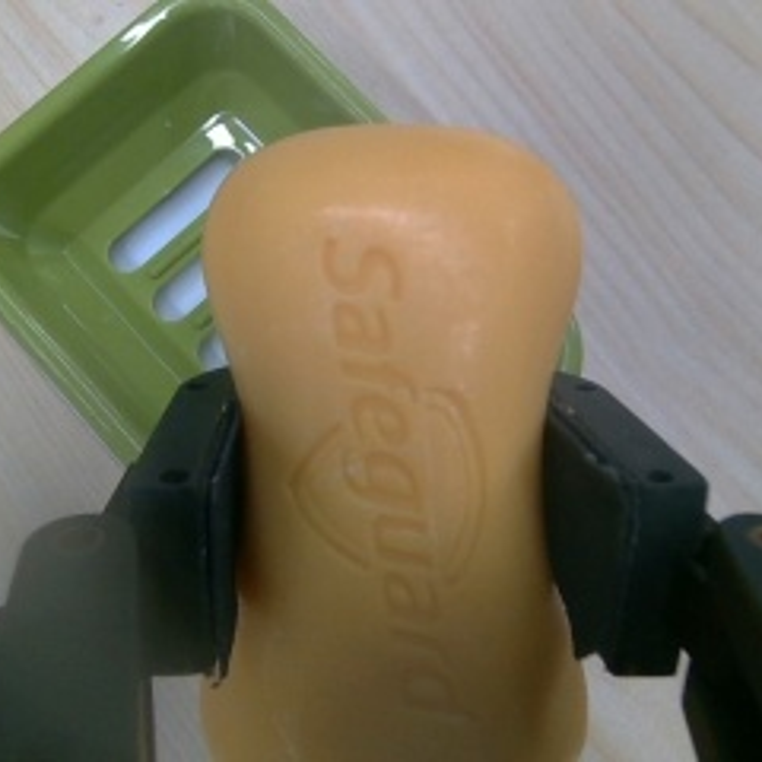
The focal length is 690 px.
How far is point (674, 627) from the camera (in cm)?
7.2
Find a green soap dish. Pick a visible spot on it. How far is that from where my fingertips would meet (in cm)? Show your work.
Where the fingertips would meet: at (377, 420), depth ≈ 11.2 cm
Green soap dish: at (84, 192), depth ≈ 17.2 cm
Ahead = object depth − fingertip depth = 17.2 − 11.2 = 6.0 cm
Right of the fingertips ≈ -6.8 cm
Down from the fingertips ≈ -5.4 cm
Distance = √(ahead² + right² + down²) = √(6.0² + (-6.8)² + (-5.4)²) = 10.6 cm
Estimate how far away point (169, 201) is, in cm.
17.9
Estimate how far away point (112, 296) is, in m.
0.174
